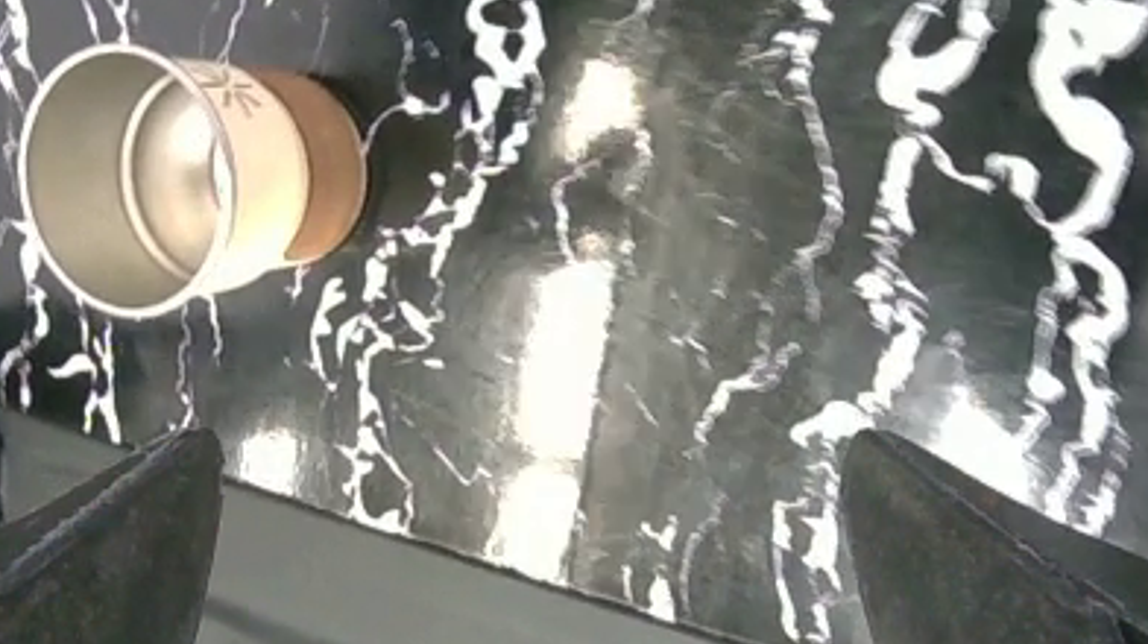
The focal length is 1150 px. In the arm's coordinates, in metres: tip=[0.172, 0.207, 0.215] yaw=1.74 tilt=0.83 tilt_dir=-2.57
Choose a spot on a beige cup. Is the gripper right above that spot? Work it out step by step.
Beige cup: pixel (183, 180)
Going straight down, the gripper lands at: (818, 294)
Offset right in the picture ~ -0.202 m
Offset up in the picture ~ 0.035 m
Picture right, in the arm's axes = (cos(yaw), sin(yaw)) = (cos(1.74), sin(1.74)) = (-0.168, 0.986)
Picture up, in the arm's axes = (-sin(yaw), cos(yaw)) = (-0.986, -0.168)
Move = offset right * picture right + offset up * picture up = -0.202 * (-0.168, 0.986) + 0.035 * (-0.986, -0.168) = (-0.001, -0.205) m
New position = tip + move = (0.172, 0.207) + (-0.001, -0.205) = (0.171, 0.002) m
Distance to move = sqrt((-0.001)**2 + (-0.205)**2) = 0.205 m
Lined up (within 0.02 m)? 0.205 >= 0.02, so no
